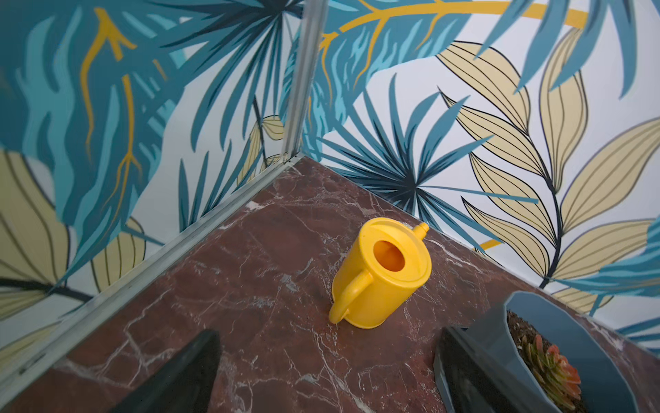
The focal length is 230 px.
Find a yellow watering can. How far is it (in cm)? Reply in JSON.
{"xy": [374, 271], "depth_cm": 25.4}
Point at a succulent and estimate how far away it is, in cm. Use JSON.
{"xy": [555, 374], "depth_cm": 24.2}
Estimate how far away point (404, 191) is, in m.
0.545
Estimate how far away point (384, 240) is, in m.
0.288
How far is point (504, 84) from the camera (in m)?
0.379
